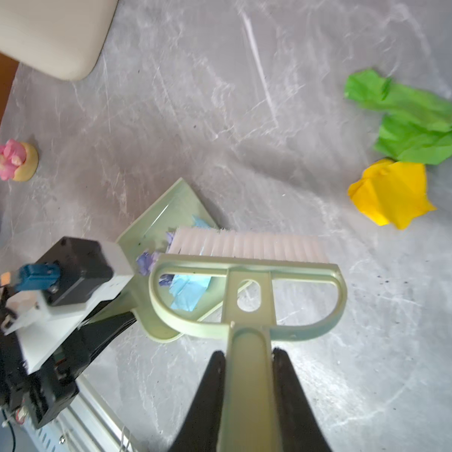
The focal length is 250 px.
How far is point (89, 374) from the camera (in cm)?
34.1
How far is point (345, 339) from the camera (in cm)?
22.3
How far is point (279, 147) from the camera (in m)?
0.254
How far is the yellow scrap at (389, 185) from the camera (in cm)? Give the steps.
Actual span ~ 5.2 cm
Opposite edges: (375, 162), (411, 220)
Apparent span = sqrt((411 - 375)**2 + (220 - 162)**2) = 68 px
Depth = focal length * actual span / apparent span = 250 * 5.2 / 68 = 19.1 cm
